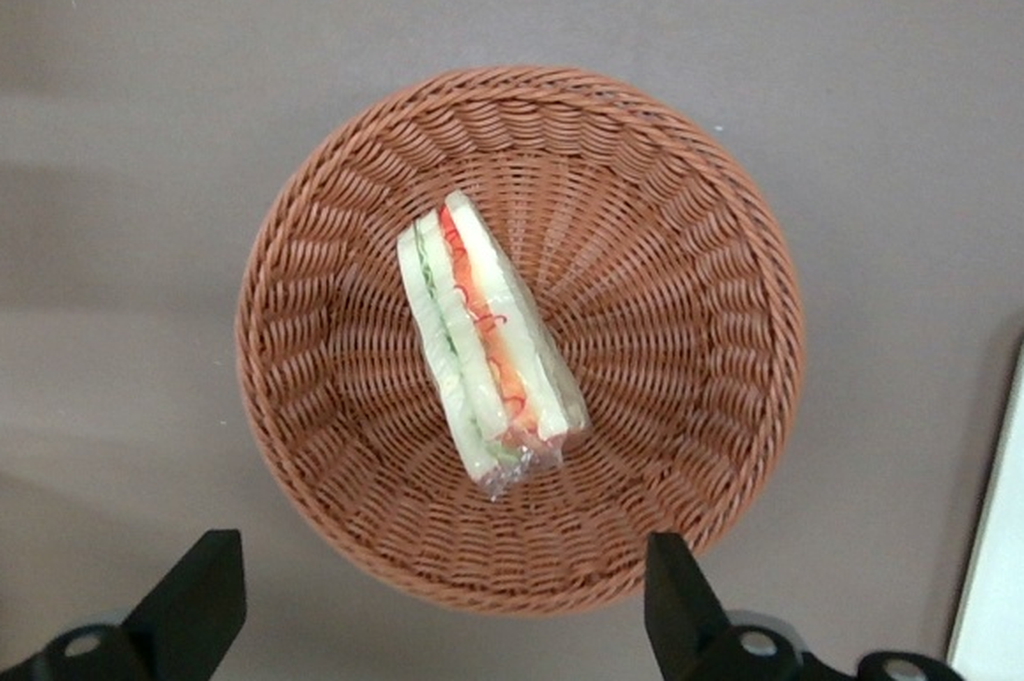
### will need to grip the sandwich, how wide is it
I'd put it at 55 millimeters.

### between the sandwich and the basket which is further from camera
The basket is the farther one.

